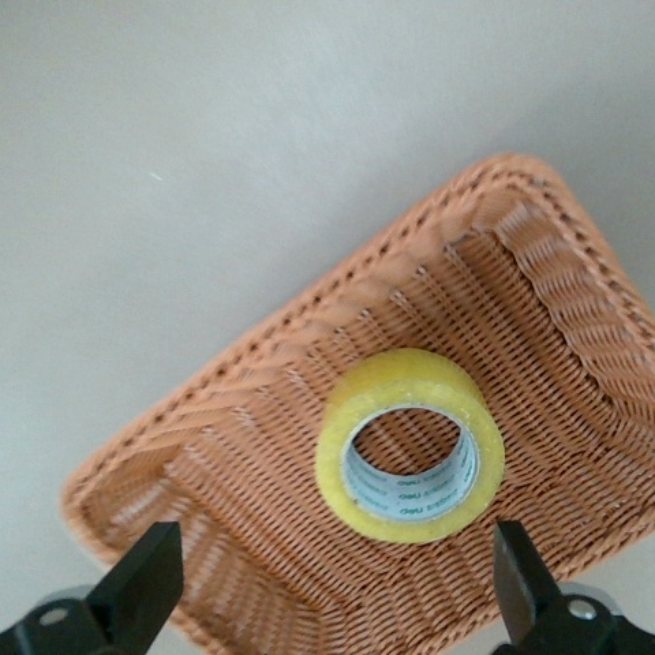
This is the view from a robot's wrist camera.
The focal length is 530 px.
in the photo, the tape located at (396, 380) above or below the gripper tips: above
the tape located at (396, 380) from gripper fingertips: 14 cm
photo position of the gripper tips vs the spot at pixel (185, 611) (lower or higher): higher
